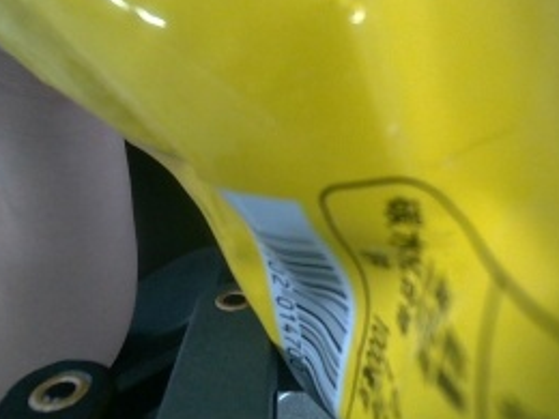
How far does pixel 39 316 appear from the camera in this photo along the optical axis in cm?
21.0

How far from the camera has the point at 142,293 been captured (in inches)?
12.93

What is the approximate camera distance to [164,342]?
11.03 inches

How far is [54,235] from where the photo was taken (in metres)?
0.19

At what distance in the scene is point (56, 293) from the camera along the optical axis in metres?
0.21

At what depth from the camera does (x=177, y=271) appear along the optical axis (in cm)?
33.8

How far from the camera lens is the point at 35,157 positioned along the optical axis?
0.17 m

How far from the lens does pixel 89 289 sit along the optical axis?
8.39 inches

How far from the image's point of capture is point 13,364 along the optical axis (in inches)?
8.67
